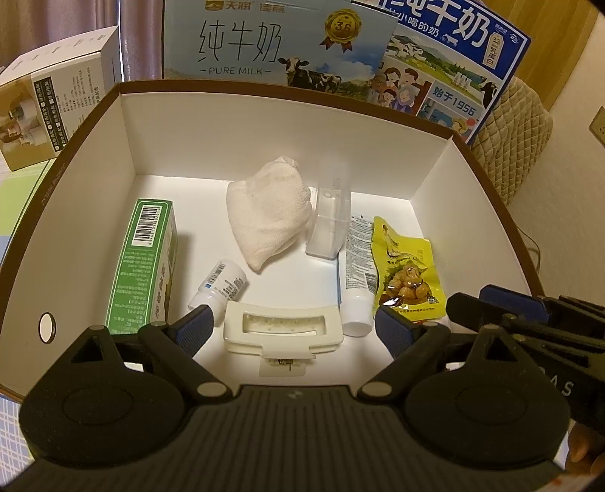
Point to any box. (435,170)
